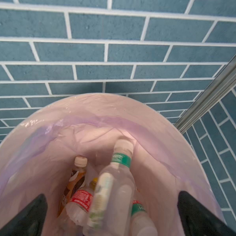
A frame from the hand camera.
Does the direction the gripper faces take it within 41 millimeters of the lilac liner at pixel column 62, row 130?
Nope.
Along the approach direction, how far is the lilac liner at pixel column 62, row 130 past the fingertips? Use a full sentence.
Projected onto the approach axis, the distance from the fingertips to the lilac liner at pixel column 62, row 130 comes to 146 millimeters.
